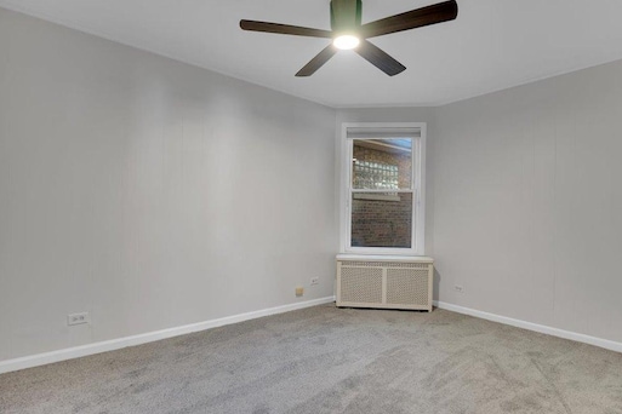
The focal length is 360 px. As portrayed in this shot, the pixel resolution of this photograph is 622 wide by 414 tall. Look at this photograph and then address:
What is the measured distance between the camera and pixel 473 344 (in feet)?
9.97

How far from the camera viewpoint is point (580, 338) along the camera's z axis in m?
3.10

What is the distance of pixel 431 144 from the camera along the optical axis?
438 cm

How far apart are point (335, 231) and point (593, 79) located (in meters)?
2.99

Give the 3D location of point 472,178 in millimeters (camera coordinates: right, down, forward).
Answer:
(1852, -325, 4027)

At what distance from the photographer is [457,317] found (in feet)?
12.6

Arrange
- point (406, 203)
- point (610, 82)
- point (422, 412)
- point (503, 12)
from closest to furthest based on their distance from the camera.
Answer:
point (422, 412) → point (503, 12) → point (610, 82) → point (406, 203)

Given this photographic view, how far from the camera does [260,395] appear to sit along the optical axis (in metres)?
2.20

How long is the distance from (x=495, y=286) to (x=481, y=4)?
9.12ft

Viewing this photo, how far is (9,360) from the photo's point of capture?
2486mm

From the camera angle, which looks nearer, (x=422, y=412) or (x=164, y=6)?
(x=422, y=412)

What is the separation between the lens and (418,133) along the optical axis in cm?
443

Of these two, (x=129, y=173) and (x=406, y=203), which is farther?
(x=406, y=203)

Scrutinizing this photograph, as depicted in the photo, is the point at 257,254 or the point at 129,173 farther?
the point at 257,254

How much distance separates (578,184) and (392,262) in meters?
1.96

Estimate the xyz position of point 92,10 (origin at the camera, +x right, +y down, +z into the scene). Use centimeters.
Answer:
(-152, -137, 256)

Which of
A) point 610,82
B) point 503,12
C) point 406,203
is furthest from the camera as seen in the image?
point 406,203

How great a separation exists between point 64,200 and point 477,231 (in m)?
3.92

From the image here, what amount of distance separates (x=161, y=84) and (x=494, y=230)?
11.9 ft

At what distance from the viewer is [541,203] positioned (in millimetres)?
3414

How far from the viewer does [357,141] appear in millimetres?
4590

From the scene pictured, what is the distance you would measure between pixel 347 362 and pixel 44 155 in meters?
2.68

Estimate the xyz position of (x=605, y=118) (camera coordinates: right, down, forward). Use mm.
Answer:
(2565, -774, 3018)
